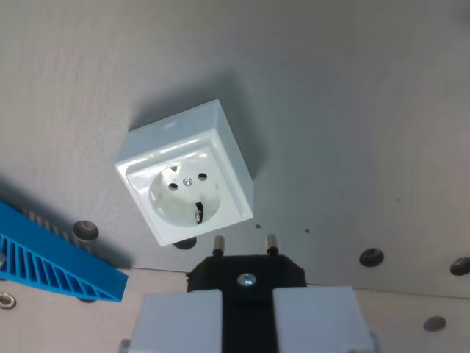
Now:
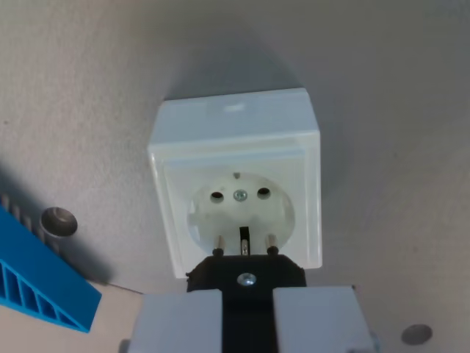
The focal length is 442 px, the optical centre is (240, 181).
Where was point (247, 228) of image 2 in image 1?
[200, 203]
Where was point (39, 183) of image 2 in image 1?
[65, 206]
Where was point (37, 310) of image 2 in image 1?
[82, 292]
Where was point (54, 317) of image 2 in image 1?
[95, 295]
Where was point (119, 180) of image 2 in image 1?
[116, 192]
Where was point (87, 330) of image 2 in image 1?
[120, 300]
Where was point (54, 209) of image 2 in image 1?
[81, 222]
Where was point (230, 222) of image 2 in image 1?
[187, 201]
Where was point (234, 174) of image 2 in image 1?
[172, 168]
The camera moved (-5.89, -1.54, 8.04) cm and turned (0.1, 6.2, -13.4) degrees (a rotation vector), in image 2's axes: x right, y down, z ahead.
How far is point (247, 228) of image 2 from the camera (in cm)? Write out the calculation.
Match in image 1: (200, 203)
Lens distortion: small
Corrected for the turn = (200, 203) rotated by (-0.1, -6.2, 13.4) degrees = (147, 188)
Disparity in x = 147 - 247 = -100 px
Pixels from centre = 147 - 240 = -93 px
Depth = (focal length * move right - pixels from centre * move ahead) / disparity = (442 * (-5.89) - (-93) * 8.04) / (-100) = (-2603.38 - (-747.72)) / (-100) = -1855.66 / (-100) = 18.6 cm
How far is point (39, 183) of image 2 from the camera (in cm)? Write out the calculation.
Match in image 1: (65, 206)
Lens distortion: small
Corrected for the turn = (65, 206) rotated by (-0.1, -6.2, 13.4) degrees = (6, 159)
Disparity in x = 6 - 39 = -33 px
Pixels from centre = 6 - 240 = -234 px
Depth = (focal length * move right - pixels from centre * move ahead) / disparity = (442 * (-5.89) - (-234) * 8.04) / (-33) = (-2603.38 - (-1881.36)) / (-33) = -722.02 / (-33) = 21.9 cm
